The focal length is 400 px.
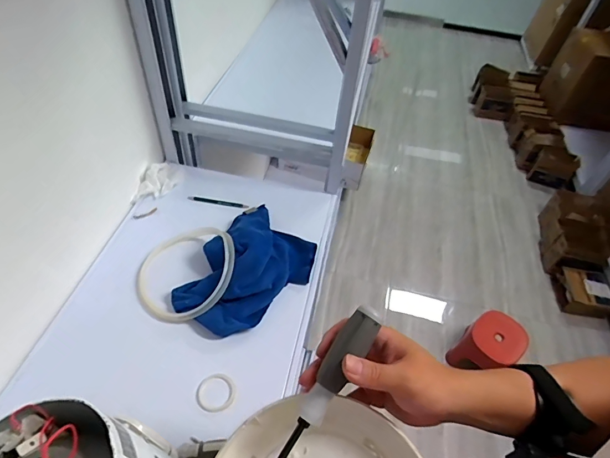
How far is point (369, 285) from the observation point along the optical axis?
1987 mm

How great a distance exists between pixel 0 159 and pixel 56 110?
0.125 metres

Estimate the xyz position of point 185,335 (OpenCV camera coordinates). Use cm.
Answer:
(-19.7, 17.5, 65.7)

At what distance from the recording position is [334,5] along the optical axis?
2.322 feet

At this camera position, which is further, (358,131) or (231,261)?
(358,131)

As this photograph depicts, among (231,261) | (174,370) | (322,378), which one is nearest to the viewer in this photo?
(322,378)

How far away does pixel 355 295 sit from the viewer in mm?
1939

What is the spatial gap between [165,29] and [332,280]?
1.379m

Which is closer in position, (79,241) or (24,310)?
(24,310)

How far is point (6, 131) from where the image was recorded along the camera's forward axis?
0.682 metres

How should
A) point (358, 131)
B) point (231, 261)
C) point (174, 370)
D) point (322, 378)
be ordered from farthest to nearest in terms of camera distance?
point (358, 131) → point (231, 261) → point (174, 370) → point (322, 378)

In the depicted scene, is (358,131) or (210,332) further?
(358,131)

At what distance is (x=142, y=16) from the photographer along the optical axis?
28.03 inches

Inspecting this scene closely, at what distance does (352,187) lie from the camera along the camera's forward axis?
223.0cm

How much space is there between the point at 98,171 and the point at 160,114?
18.3 centimetres

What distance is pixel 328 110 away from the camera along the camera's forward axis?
0.855m

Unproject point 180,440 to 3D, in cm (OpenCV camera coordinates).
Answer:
(-17.6, 29.8, 56.1)

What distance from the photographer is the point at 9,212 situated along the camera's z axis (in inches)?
27.46

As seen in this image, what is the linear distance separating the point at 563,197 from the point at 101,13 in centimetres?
246.6

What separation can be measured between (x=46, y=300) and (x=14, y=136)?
292 mm

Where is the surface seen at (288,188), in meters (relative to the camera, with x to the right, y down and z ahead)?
(-0.041, -0.099, 0.971)

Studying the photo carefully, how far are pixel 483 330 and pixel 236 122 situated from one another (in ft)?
4.234

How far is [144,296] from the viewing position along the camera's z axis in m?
0.693
